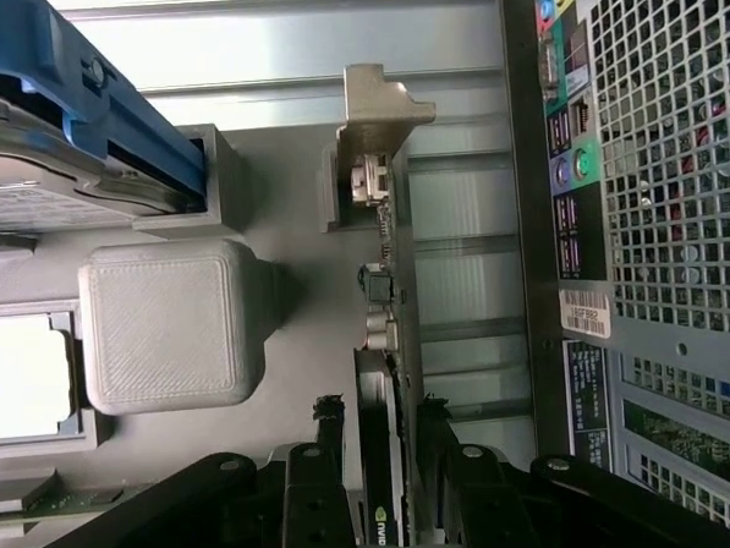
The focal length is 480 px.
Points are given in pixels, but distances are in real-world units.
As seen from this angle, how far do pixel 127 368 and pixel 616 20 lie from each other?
0.597ft

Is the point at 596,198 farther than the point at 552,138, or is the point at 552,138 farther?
the point at 552,138

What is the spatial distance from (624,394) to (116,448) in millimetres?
226

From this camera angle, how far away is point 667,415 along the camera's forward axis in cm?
17.2

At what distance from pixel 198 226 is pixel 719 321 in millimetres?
170

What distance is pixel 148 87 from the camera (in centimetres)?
22.2

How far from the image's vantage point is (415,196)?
0.230m

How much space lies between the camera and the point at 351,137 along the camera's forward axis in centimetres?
11.7

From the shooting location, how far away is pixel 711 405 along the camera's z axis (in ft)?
0.477

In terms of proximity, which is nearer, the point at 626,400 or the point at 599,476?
the point at 599,476

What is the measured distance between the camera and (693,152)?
133mm

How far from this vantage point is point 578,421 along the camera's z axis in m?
0.218

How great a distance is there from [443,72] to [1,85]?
7.65 inches

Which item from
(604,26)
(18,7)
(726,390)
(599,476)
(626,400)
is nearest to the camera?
(18,7)

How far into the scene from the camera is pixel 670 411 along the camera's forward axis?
16.9 cm

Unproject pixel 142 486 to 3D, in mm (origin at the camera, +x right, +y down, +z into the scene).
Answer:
(-100, 96, 213)

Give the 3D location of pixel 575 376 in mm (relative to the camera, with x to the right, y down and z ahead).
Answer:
(95, 46, 218)

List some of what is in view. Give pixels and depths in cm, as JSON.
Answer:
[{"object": "upright gpu", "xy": [380, 379], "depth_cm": 14.5}]
